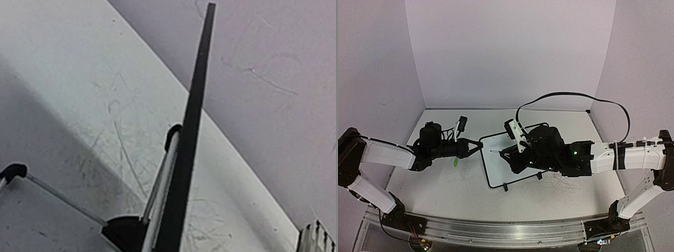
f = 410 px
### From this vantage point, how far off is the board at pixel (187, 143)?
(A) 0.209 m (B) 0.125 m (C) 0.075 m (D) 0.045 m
B

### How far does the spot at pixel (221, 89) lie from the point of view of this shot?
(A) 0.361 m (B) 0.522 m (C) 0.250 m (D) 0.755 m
D

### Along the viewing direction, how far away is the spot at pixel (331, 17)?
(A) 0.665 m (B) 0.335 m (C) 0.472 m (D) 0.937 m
A

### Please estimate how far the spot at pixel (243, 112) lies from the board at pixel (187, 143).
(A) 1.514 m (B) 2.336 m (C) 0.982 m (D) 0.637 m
D

